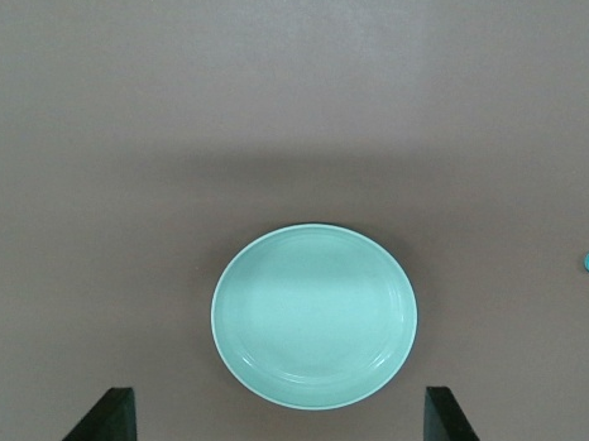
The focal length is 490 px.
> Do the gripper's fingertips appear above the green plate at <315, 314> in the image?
no
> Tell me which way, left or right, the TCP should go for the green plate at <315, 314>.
right
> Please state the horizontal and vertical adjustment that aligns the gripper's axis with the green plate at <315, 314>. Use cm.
right 1 cm, then down 7 cm
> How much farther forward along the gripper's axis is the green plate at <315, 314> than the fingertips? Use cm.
32 cm
